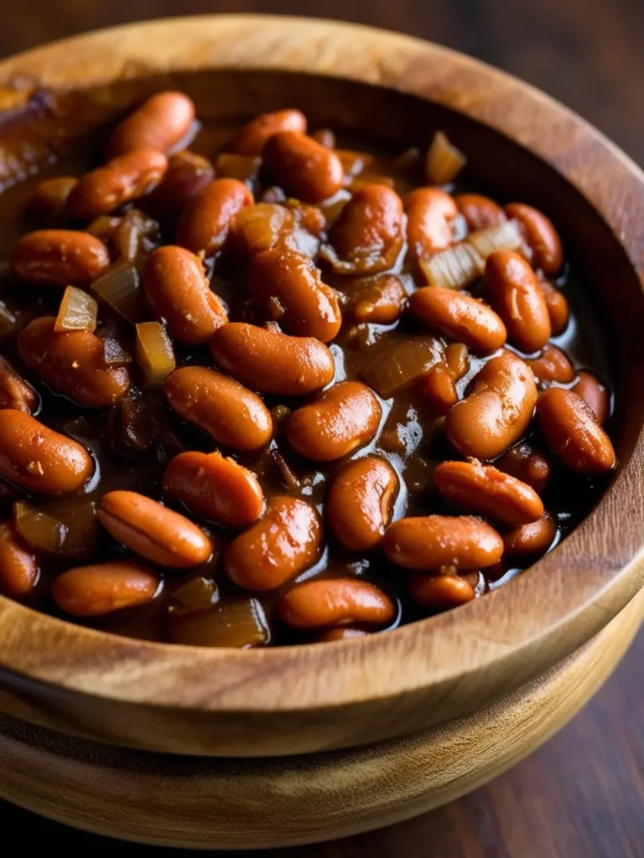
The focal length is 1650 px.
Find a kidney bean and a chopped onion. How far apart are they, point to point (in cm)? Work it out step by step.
Kidney bean: pixel (272, 359), depth ≈ 21.9 cm
Chopped onion: pixel (402, 364), depth ≈ 22.8 cm
Offset across the image ≈ 1.8 cm
Depth offset = 22.8 - 21.9 = 0.9 cm
Distance = sqrt(offset across the image^2 + depth offset^2) = sqrt(1.8^2 + 0.9^2) = 2.0 cm
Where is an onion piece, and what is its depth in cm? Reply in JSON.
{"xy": [153, 352], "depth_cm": 22.3}
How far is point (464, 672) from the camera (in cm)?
19.9
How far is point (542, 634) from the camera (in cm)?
20.2
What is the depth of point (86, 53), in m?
0.271
